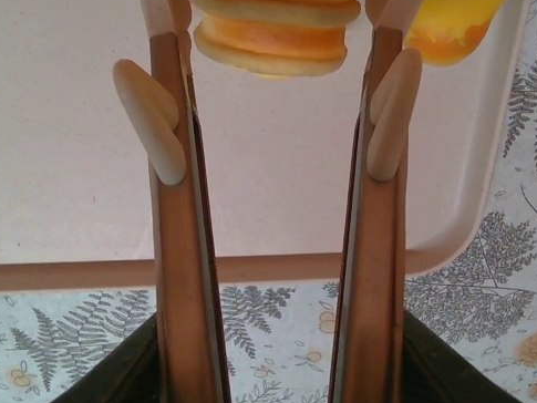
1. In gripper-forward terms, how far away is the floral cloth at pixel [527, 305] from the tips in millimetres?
Approximately 124 millimeters.
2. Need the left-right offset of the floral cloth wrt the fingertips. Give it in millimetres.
Right 151 millimeters.
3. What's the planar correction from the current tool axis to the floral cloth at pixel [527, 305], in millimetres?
Right 151 millimeters, down 108 millimeters.
